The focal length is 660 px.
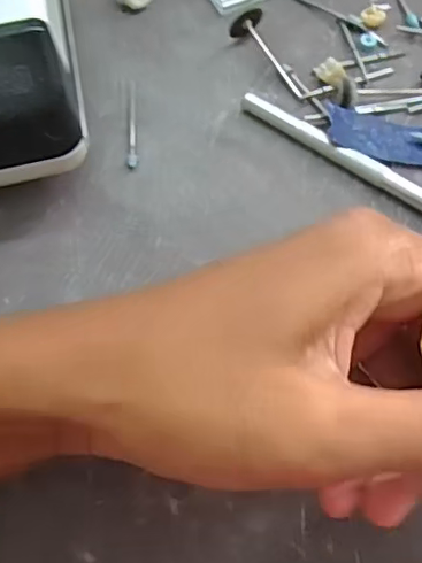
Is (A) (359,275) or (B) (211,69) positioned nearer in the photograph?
(A) (359,275)

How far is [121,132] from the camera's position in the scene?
0.27m

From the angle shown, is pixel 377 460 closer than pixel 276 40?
Yes

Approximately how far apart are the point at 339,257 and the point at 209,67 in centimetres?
15.0

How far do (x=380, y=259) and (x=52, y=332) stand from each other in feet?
0.28

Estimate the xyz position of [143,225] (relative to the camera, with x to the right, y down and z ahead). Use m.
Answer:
(-0.026, -0.021, 0.249)

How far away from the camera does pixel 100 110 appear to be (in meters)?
0.27

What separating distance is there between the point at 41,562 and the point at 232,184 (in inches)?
5.70

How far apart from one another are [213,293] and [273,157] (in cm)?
11.1

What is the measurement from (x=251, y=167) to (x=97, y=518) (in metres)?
0.14

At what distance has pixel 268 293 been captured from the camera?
0.529ft

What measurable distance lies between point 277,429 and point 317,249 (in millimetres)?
47

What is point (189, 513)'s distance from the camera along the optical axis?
20.8 cm

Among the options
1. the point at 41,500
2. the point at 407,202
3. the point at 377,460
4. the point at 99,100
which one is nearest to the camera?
the point at 377,460

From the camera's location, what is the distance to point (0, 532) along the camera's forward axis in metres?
0.21

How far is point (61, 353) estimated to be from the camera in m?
0.16

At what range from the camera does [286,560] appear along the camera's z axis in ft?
0.66

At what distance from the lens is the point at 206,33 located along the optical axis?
0.29 metres

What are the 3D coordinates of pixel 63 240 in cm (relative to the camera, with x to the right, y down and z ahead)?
(-5.6, -1.6, 24.8)

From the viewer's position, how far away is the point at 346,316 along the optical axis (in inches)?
6.53

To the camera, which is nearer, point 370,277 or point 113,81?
point 370,277

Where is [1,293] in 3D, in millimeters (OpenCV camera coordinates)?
(-76, 4, 239)

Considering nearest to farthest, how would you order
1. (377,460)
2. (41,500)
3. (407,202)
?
(377,460), (41,500), (407,202)
